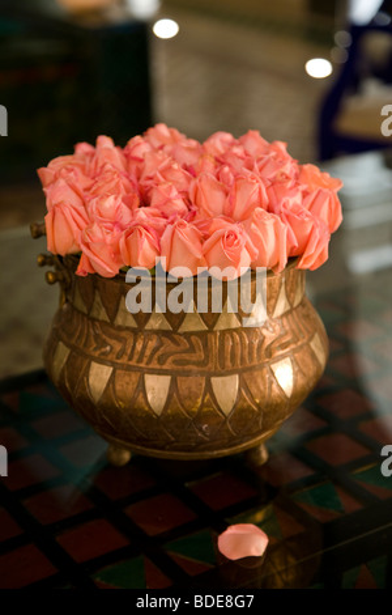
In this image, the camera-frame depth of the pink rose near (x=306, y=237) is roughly 1154 mm.
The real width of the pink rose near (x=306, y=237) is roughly 37 mm.
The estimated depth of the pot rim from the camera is 1137 mm.
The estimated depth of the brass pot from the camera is 1148 mm.
